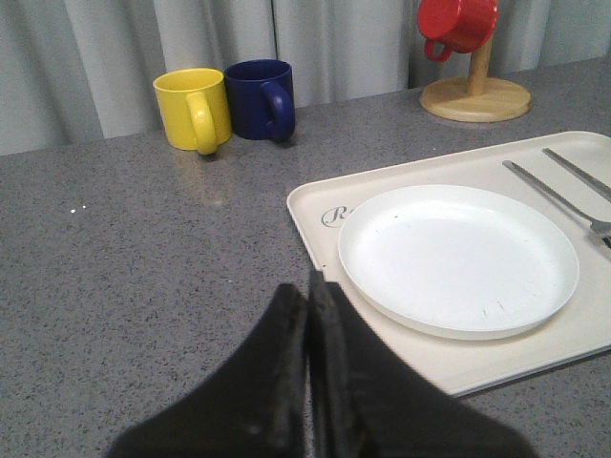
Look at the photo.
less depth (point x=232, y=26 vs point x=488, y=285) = point x=488, y=285
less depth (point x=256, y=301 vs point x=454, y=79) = point x=256, y=301
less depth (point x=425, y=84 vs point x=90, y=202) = point x=90, y=202
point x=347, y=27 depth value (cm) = 67.0
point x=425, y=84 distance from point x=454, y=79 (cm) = 5.0
